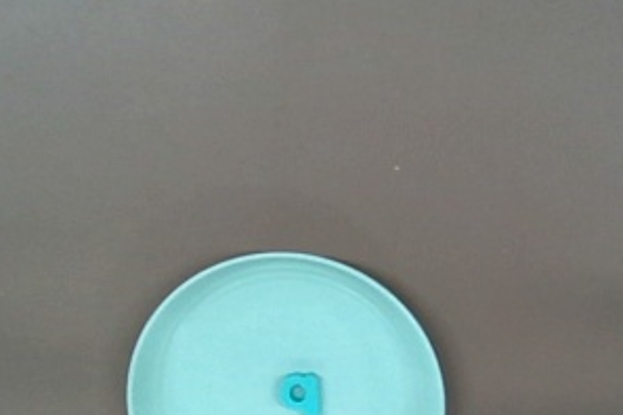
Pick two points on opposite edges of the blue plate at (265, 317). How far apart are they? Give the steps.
Actual size ≈ 19.8 cm
Edge pixels: (129, 402), (443, 402)
Apparent size = 443 − 129 = 314 px
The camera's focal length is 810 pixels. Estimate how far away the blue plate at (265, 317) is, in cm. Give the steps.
Depth = focal length × actual size ÷ apparent size = 810 × 19.8 ÷ 314 = 51.1 cm
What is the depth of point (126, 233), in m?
0.508
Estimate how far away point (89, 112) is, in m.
0.491
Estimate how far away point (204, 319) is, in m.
0.511
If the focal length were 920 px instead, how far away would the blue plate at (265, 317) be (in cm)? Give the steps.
Depth = focal length × actual size ÷ apparent size = 920 × 19.8 ÷ 314 = 58.0 cm
